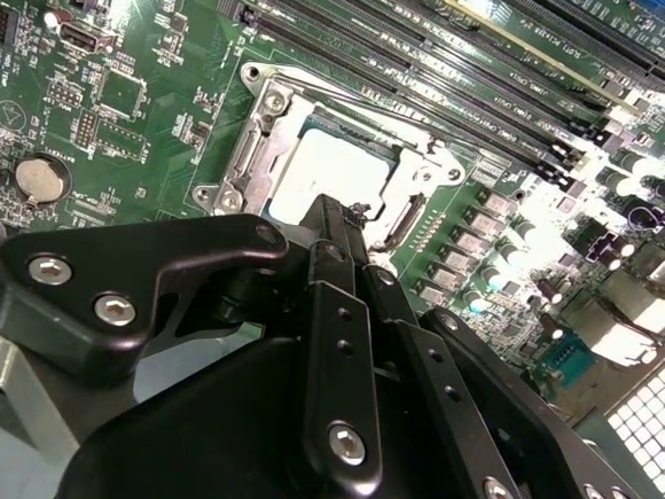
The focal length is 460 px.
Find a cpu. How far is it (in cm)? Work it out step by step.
Pixel: (328, 168)
Edge pixels: (286, 170), (380, 202)
Size in the image = √((380 - 286)² + (202 - 170)²) = 99 px
True size ≈ 4.2 cm
Depth = focal length × true size / size in the image = 460 × 4.2 / 99 = 19.5 cm
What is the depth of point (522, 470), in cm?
9.0
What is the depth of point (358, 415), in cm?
6.8
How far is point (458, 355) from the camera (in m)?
0.108
